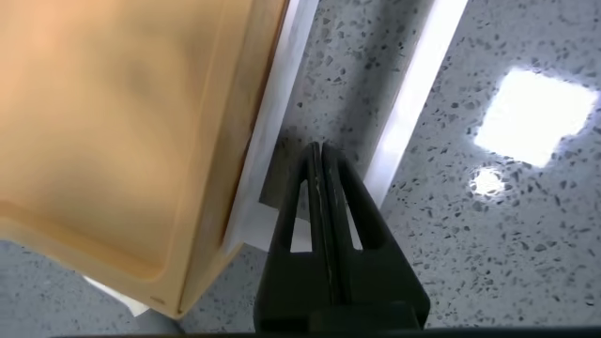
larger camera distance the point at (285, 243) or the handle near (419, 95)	The handle near (419, 95).
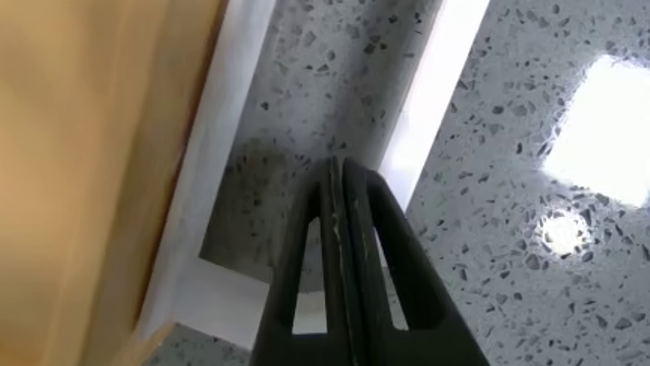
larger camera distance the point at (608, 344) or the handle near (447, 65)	The point at (608, 344).
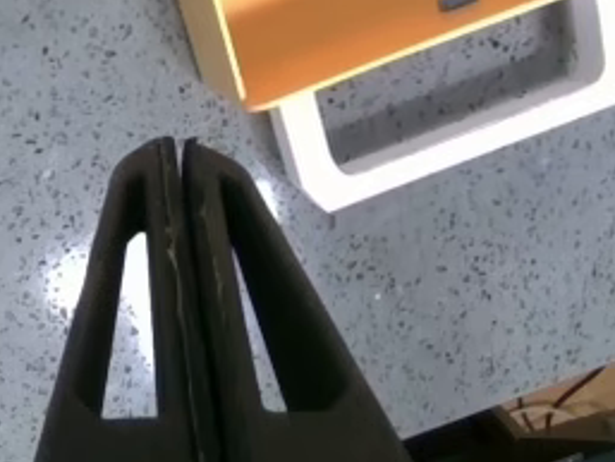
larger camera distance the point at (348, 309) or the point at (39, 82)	The point at (348, 309).
